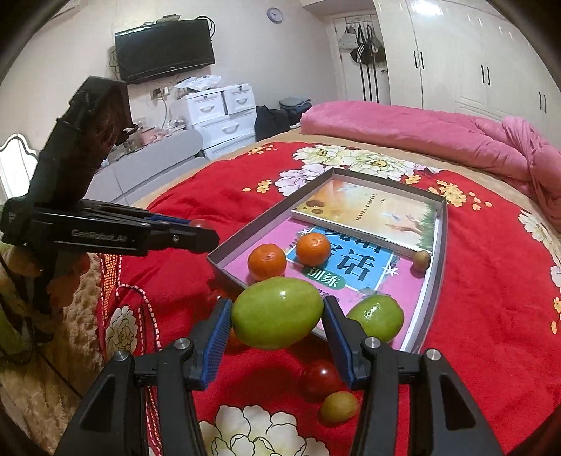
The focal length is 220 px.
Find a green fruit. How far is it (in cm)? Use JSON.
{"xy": [277, 310], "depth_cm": 9.8}
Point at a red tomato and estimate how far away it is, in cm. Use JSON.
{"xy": [320, 380], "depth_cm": 13.2}
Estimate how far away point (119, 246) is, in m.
0.096
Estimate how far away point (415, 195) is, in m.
0.306
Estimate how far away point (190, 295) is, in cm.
23.3
